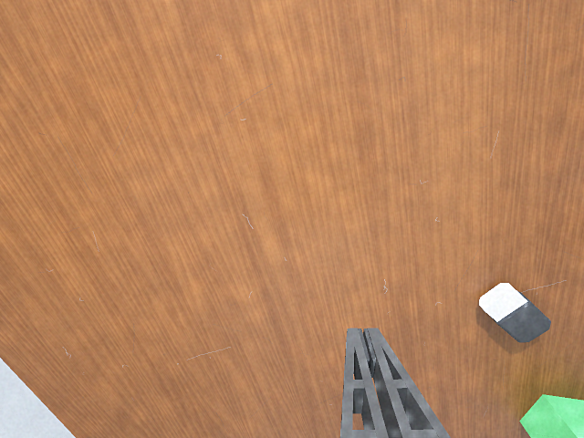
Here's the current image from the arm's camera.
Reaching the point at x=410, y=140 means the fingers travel 0.03 m to the right, 0.07 m up and 0.06 m forward.
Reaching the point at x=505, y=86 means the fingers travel 0.07 m to the right, 0.09 m up and 0.06 m forward.
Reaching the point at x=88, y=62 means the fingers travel 0.12 m to the left, 0.10 m up and 0.06 m forward.
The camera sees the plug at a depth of 0.18 m.
